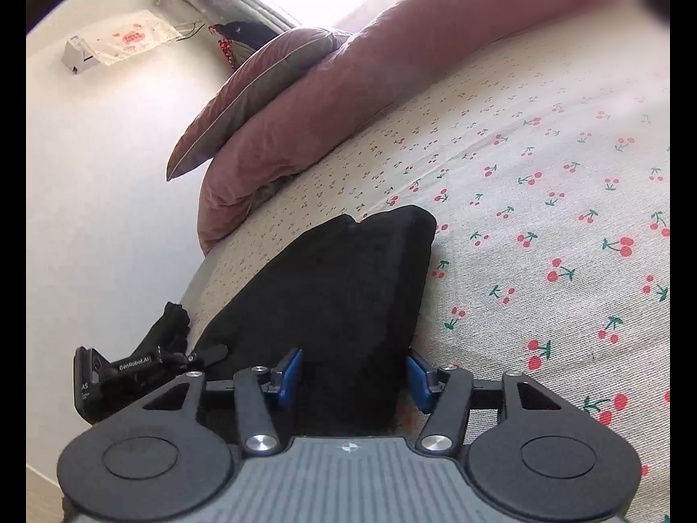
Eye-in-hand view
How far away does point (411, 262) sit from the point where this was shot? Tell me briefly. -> Approximately 158 millimeters.
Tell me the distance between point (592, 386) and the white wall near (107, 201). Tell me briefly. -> Roughly 1655 millimeters in a straight line.
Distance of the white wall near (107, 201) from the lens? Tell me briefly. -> 1045 millimeters from the camera.
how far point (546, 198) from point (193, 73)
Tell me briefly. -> I'd say 2386 millimeters.
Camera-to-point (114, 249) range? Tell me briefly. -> It's about 1063 millimeters away.
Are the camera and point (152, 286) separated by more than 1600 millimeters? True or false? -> False.
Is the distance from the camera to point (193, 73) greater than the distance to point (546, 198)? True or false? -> True.
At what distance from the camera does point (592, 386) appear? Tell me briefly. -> About 80 millimeters from the camera.
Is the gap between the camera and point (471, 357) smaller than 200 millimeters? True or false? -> True.
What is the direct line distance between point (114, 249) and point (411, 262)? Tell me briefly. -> Looks like 1458 millimeters.
